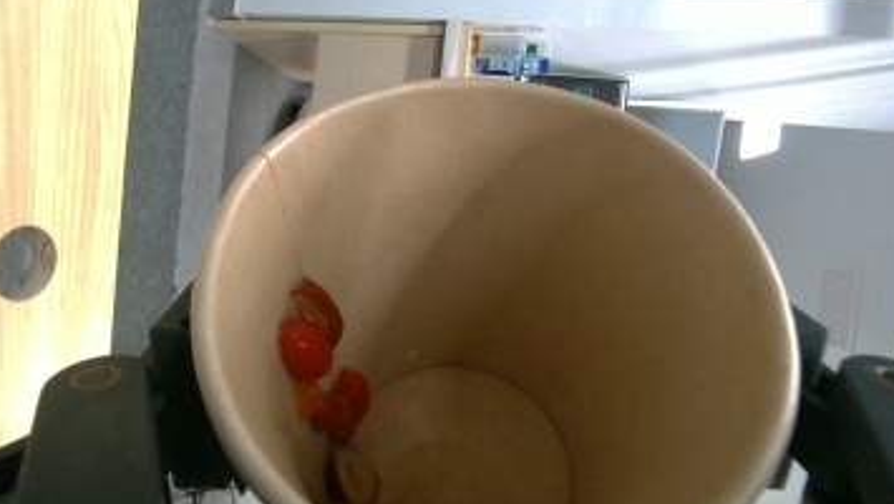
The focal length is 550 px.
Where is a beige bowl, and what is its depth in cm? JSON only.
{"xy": [540, 260], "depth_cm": 12.2}
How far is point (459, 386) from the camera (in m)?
0.154
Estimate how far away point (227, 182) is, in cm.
172.9
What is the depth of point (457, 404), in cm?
15.0
